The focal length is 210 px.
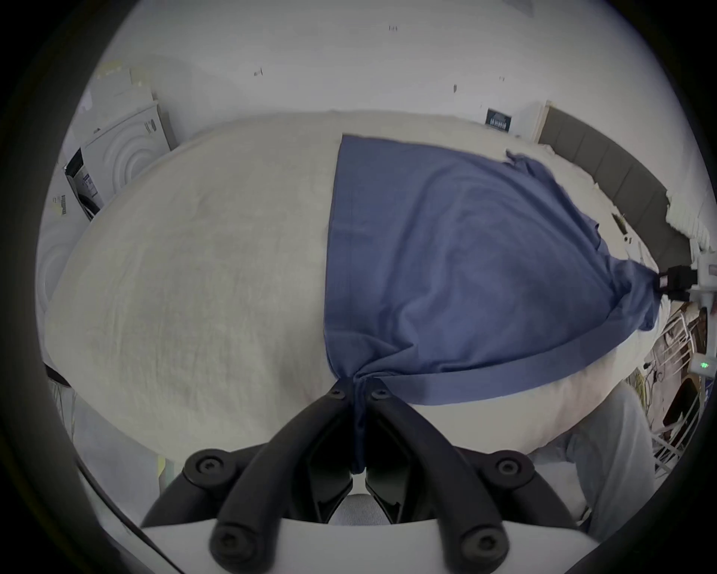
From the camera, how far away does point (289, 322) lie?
16.5 centimetres

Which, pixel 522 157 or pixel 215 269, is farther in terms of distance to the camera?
pixel 522 157

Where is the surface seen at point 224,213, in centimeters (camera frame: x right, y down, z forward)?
(-18.8, -10.3, 24.7)

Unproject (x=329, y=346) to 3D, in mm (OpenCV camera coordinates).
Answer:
(-22, 43, 151)

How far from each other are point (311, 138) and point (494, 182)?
1.347ft

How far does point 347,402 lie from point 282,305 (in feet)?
0.372

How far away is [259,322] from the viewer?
0.163 metres

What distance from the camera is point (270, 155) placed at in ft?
1.178

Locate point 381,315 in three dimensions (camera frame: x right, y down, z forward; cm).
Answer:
(1.7, 2.2, 16.7)

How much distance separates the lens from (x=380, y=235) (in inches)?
8.52

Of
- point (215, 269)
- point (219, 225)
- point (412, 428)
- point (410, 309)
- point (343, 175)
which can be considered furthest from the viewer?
point (343, 175)

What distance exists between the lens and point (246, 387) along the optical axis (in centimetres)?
13.4

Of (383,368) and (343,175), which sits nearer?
(383,368)

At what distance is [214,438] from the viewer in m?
0.109

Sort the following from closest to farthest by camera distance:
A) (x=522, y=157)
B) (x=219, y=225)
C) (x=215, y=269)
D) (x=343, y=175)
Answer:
(x=215, y=269) → (x=219, y=225) → (x=343, y=175) → (x=522, y=157)

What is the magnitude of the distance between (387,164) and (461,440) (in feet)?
1.233

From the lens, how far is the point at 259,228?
228 mm

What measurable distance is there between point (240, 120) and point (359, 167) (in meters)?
1.026

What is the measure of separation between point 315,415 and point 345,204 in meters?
0.232

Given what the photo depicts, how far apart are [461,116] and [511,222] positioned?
1.054 m

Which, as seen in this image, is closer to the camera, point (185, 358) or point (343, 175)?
point (185, 358)

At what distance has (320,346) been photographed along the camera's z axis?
0.510 feet

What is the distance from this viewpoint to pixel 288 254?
0.673 ft
